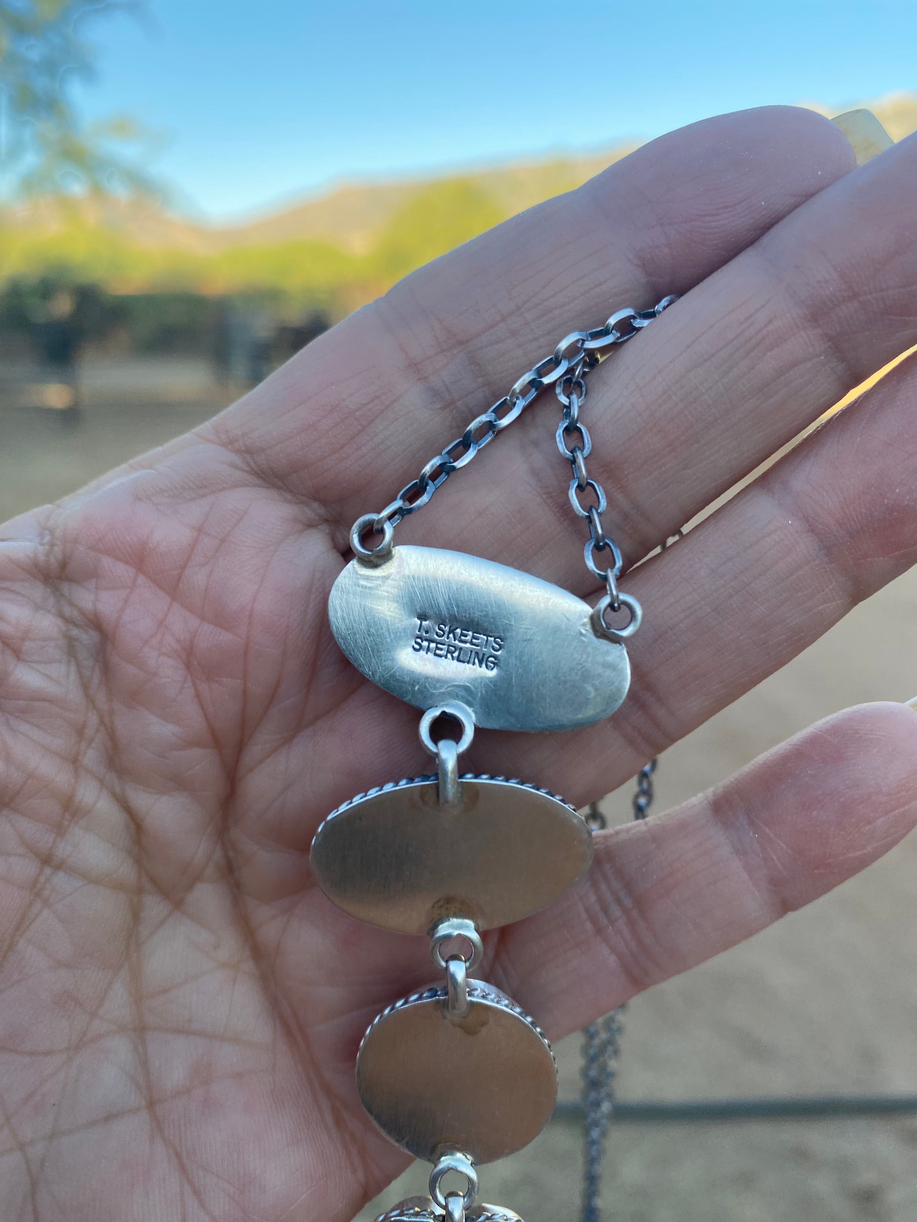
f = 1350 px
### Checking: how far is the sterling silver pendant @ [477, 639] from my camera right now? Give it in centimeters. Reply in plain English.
Maybe 15.4 cm.

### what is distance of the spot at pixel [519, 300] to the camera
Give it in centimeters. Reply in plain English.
Roughly 16.2 cm from the viewpoint.

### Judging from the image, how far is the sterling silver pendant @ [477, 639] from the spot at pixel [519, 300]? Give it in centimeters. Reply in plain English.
Looks like 4.2 cm.

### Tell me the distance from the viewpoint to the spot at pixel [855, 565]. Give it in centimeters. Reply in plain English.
15.5 cm.

